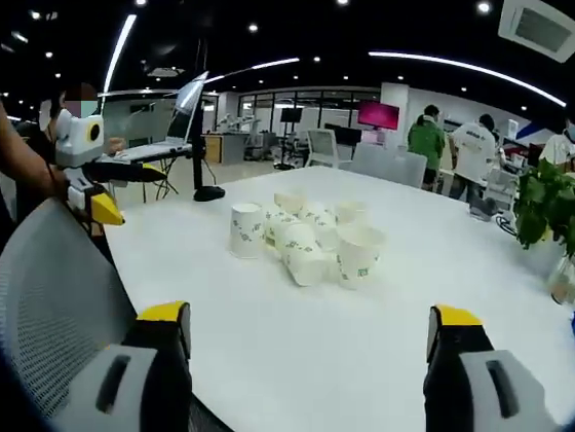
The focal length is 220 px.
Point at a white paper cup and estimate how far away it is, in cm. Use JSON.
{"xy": [351, 211], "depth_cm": 40.9}
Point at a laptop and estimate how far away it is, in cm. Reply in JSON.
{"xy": [187, 102], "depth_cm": 60.6}
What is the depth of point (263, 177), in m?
0.952
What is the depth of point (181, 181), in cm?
330.1
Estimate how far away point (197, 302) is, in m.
0.240
